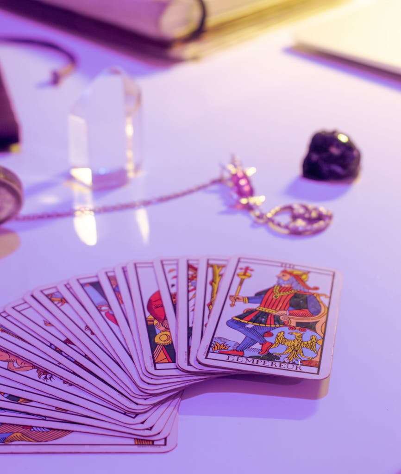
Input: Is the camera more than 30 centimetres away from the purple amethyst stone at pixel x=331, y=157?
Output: yes
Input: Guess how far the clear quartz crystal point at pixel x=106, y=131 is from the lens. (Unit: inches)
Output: That's 23.0 inches.
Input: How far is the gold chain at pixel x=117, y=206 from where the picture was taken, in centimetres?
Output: About 57.2 centimetres from the camera.
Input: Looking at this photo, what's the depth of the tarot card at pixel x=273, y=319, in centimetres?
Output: Somewhere near 46.1 centimetres.
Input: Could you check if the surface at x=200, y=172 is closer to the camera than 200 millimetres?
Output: no
